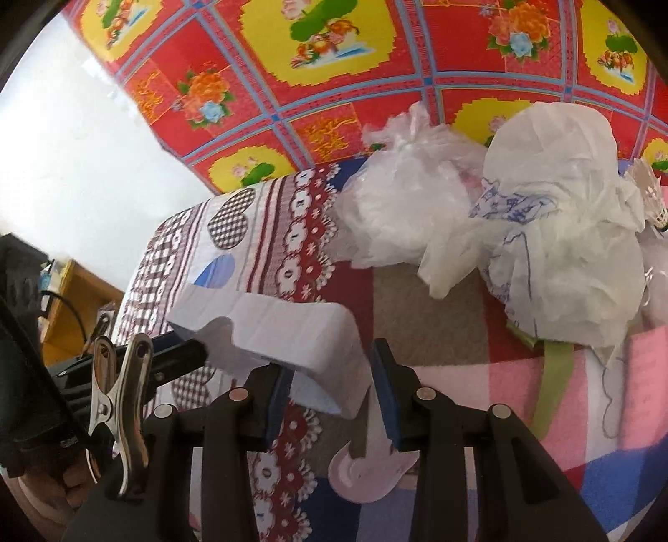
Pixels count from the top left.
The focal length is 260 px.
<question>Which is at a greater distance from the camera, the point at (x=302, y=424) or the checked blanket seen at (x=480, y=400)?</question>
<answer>The point at (x=302, y=424).</answer>
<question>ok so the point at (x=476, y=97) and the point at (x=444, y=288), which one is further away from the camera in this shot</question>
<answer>The point at (x=476, y=97).</answer>
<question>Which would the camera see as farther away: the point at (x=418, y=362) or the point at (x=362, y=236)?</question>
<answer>The point at (x=362, y=236).</answer>
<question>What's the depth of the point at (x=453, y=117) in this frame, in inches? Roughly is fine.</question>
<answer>7 inches.</answer>
